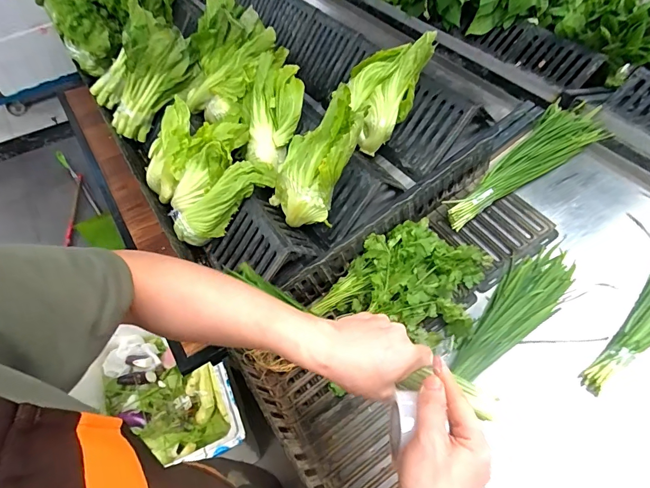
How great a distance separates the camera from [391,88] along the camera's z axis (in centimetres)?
75.9

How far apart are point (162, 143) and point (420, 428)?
29.67 inches

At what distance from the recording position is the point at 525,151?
707mm

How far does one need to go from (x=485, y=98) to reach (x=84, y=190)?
2.29 m

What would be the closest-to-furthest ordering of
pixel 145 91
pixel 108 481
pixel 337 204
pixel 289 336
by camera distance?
pixel 108 481, pixel 289 336, pixel 337 204, pixel 145 91

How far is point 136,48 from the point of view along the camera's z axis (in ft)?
2.91

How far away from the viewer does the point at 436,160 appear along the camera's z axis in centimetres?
75.9

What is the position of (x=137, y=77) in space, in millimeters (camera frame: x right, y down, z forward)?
(-450, -400, 939)

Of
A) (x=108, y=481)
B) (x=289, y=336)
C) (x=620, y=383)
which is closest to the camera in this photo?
(x=108, y=481)

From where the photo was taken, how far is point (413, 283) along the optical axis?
2.081 ft

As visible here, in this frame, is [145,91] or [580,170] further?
[145,91]

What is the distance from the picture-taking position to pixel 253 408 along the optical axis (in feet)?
4.52

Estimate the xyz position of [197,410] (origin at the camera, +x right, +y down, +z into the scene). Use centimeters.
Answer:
(-42.3, 55.2, 129.2)

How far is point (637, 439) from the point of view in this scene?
50.9 centimetres

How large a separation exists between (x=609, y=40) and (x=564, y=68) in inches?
3.46

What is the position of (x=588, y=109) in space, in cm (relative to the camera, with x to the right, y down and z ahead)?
(50.1, -25.5, 74.1)

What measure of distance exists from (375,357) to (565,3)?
114.0cm

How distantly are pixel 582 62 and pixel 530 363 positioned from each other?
0.69m

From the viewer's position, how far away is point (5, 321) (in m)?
0.24

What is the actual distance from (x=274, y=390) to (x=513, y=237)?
1.584ft

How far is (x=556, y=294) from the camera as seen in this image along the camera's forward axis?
61.0 cm

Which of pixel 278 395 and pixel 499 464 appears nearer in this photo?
pixel 499 464

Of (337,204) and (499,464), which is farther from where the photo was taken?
(337,204)
